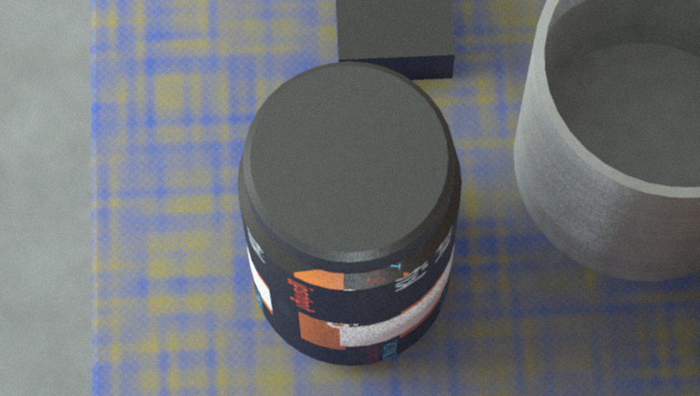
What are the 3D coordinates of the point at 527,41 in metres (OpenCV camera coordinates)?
(0.058, -0.051, 0.684)

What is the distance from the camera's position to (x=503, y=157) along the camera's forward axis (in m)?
0.67

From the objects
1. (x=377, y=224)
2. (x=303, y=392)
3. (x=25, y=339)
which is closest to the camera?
(x=377, y=224)

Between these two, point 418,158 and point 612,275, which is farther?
point 612,275

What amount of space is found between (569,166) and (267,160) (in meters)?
0.09

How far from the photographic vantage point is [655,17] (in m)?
0.66

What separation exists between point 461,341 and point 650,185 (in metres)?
0.10

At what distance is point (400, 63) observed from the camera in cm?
66.7

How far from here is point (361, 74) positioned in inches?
22.11

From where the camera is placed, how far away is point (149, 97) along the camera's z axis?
679mm

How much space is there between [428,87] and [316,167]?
133 millimetres

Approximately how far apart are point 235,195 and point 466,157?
2.92 inches

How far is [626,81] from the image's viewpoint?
26.59 inches

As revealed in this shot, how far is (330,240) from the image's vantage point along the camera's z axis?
1.796 feet

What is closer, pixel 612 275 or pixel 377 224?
pixel 377 224

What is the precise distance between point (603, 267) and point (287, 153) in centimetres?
14.1

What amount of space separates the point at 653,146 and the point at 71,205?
954mm

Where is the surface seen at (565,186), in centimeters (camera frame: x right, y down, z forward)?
(6.2, -0.3, 61.2)

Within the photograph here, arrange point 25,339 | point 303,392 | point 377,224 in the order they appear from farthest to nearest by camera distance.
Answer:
point 25,339 > point 303,392 > point 377,224

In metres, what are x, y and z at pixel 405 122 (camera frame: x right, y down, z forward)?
(0.015, -0.020, 0.557)

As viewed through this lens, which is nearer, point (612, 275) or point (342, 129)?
point (342, 129)

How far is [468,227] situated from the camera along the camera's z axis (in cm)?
66.5

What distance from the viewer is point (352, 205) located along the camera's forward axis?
0.55m
